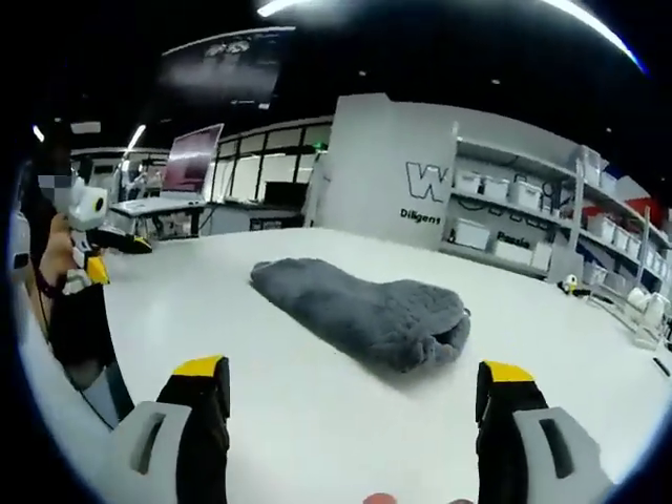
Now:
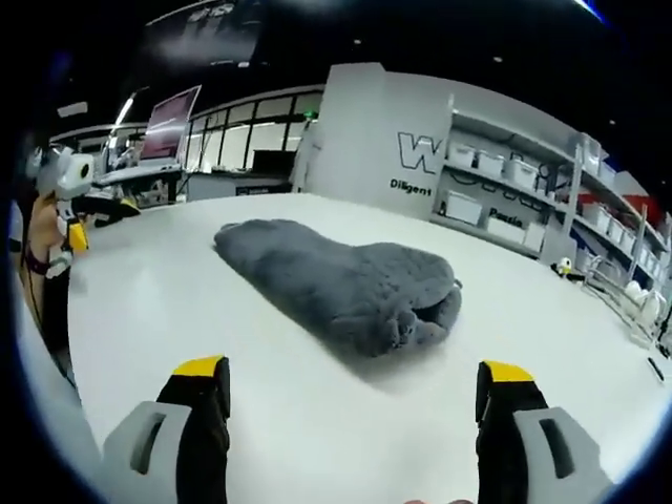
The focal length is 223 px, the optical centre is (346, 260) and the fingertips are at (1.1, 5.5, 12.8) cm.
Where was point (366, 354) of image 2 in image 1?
[397, 370]
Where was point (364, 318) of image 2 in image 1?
[393, 344]
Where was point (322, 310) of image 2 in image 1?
[361, 339]
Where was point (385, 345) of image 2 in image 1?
[414, 362]
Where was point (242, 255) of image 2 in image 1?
[280, 292]
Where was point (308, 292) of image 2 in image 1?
[347, 324]
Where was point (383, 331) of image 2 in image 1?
[413, 352]
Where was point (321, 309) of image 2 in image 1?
[360, 338]
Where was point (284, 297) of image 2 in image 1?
[324, 329]
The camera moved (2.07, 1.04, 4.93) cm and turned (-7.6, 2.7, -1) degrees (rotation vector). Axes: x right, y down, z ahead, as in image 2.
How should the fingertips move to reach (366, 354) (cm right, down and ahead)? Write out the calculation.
Same point in image 1: (397, 370)
Lens distortion: too large to triangulate
Depth by eye ≈ 15.3 cm
Right of the camera ≈ 1.5 cm
Down from the camera ≈ 6.9 cm
From the fingertips = (right, down, depth) - fingertips = (1.5, 6.9, 15.3) - (1.1, 5.5, 12.8) = (0.4, 1.4, 2.5) cm
Is that point where the fingertips would close? no
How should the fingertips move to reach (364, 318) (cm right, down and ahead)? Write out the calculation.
Same point in image 1: (393, 344)
Lens distortion: too large to triangulate
Depth by eye ≈ 16.0 cm
Right of the camera = (x - centre x) · depth / focal length = (364 - 346) · 16.0 / 223 = 1.3 cm
Down from the camera = (y - centre y) · depth / focal length = (318 - 260) · 16.0 / 223 = 4.2 cm
From the fingertips = (right, down, depth) - fingertips = (1.3, 4.2, 16.0) - (1.1, 5.5, 12.8) = (0.2, -1.3, 3.2) cm
Is that point where the fingertips would close? no
